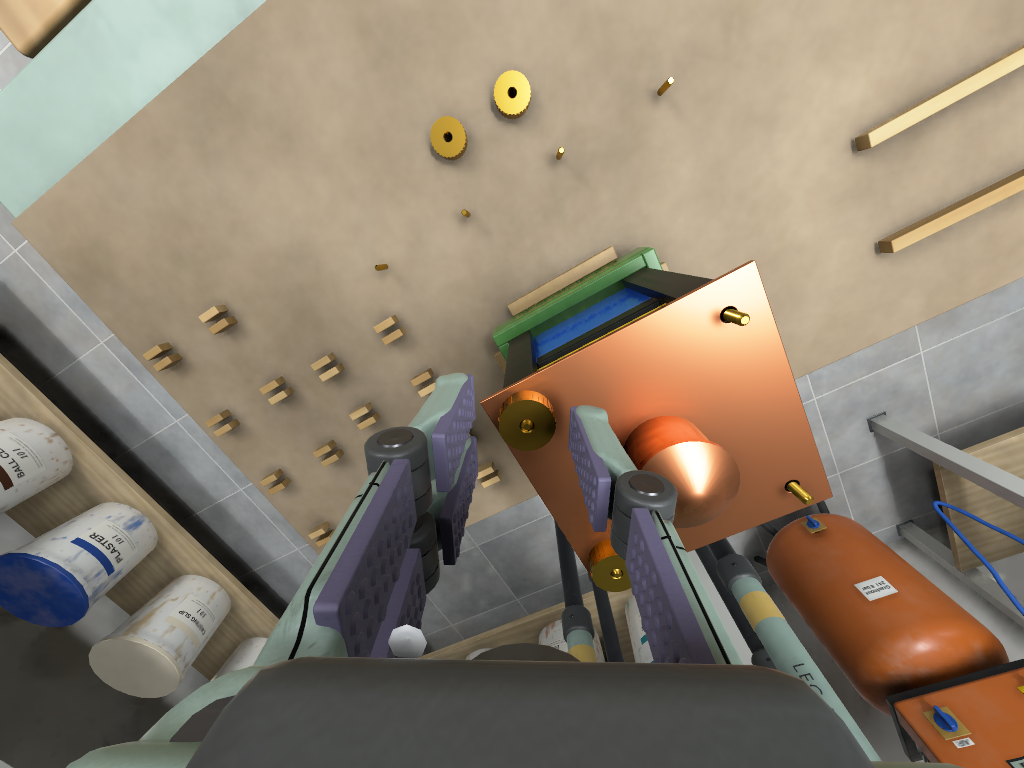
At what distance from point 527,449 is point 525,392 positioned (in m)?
0.026

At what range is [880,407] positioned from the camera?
126.7 cm

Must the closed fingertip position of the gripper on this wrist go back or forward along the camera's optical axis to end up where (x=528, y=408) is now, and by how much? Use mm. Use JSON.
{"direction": "forward", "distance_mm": 31}

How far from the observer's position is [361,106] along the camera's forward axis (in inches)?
10.72

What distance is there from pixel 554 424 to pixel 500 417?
2.4cm

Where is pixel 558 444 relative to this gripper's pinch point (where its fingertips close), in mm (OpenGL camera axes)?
(19, -6, -49)

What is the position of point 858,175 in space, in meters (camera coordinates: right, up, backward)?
(0.258, 0.155, -0.279)

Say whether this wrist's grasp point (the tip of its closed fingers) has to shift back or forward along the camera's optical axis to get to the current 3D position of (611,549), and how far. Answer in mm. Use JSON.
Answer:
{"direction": "forward", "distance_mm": 61}

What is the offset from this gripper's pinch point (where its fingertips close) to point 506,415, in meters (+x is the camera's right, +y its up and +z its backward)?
(-0.006, 0.009, -0.032)

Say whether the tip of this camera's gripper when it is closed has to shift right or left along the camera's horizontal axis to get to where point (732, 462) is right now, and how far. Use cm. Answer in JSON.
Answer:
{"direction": "right", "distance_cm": 8.3}

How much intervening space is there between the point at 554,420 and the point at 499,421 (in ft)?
0.079

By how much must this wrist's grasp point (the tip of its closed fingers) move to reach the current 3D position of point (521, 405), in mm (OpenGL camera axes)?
(0, 14, -30)

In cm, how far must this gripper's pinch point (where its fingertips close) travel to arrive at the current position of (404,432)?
4.9

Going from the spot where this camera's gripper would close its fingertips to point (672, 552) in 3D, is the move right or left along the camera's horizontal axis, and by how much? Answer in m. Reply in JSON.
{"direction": "right", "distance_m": 0.029}

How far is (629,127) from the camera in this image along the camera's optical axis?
27.2 centimetres

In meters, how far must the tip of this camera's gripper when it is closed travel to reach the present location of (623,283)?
0.196

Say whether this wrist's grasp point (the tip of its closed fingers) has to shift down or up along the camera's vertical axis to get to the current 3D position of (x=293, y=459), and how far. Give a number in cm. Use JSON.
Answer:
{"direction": "down", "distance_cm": 5.3}

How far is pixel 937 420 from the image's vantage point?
127.8cm

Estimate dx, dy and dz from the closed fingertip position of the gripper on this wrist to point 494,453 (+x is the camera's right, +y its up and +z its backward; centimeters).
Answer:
(-2.1, -4.5, -23.8)

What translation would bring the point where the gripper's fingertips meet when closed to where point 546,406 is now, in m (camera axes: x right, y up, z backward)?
(0.011, 0.013, -0.031)
